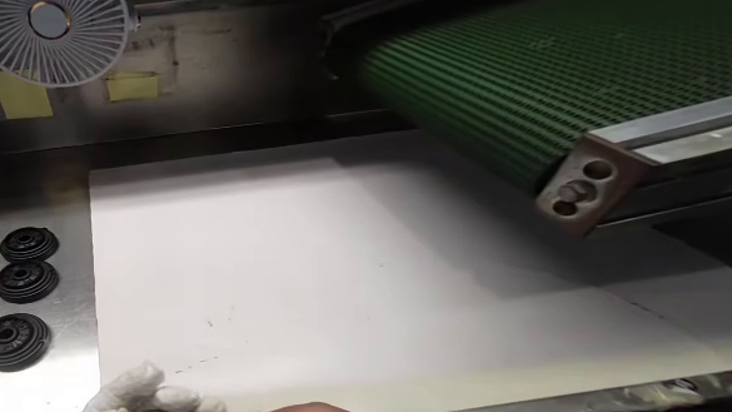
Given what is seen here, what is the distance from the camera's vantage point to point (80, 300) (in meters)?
0.294

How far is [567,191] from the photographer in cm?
32.2

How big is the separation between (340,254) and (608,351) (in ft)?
0.686

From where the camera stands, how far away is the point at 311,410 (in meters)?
0.198

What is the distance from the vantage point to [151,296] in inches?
12.64

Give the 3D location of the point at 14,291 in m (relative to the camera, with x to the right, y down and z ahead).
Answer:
(-0.302, 0.104, 0.268)

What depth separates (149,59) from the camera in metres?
0.489

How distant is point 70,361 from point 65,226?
0.215m

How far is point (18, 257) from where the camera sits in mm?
302

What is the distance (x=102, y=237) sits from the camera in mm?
368

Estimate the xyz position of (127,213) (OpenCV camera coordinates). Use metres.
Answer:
(-0.261, 0.007, 0.413)

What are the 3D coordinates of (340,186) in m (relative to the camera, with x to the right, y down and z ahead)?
(-0.028, -0.032, 0.553)

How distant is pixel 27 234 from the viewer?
0.319 metres

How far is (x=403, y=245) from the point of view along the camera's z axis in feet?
1.566

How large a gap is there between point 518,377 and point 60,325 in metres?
0.364
